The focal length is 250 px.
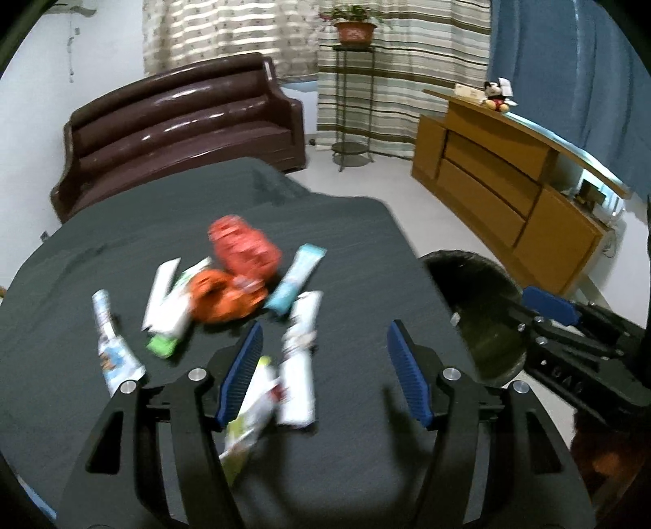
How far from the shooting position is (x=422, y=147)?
1.436m

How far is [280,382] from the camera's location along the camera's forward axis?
142 millimetres

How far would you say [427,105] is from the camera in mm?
1503

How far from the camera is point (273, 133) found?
58.29 inches

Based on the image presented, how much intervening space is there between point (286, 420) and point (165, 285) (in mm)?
173

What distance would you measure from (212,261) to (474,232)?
1348mm

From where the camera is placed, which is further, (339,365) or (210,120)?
(210,120)

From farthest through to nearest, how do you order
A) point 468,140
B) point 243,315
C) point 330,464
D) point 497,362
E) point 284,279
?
point 468,140 > point 497,362 > point 284,279 > point 243,315 > point 330,464

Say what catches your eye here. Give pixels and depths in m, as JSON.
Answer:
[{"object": "dark table", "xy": [346, 244], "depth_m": 0.256}, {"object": "crumpled red bag", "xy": [244, 248], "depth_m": 0.194}, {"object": "orange wad", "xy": [222, 297], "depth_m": 0.175}, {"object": "white tube", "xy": [299, 358], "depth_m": 0.154}]

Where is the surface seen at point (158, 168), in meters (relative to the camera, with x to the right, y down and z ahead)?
(-1.013, -0.570, 1.187)

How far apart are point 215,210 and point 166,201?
0.115m

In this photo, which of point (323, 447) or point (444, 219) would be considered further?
point (444, 219)

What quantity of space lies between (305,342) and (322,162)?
188.8 centimetres

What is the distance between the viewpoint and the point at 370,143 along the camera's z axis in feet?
6.192

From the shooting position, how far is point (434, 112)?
150.8 centimetres

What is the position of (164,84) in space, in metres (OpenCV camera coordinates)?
(-1.241, -1.367, 1.248)

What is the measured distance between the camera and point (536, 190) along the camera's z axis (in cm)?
72.3

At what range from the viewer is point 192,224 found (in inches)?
11.38
